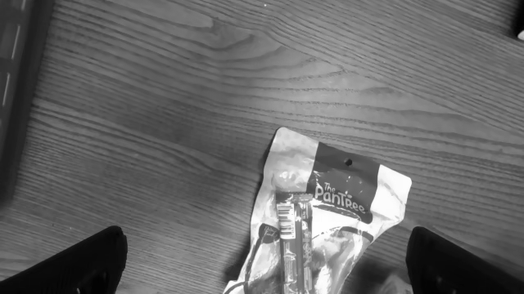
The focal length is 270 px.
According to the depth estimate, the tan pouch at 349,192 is 0.26 meters from the camera.
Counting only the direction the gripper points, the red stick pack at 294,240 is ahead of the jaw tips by 0.11 meters.
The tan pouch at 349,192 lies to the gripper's right.
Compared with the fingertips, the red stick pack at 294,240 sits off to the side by 0.03 meters to the right.
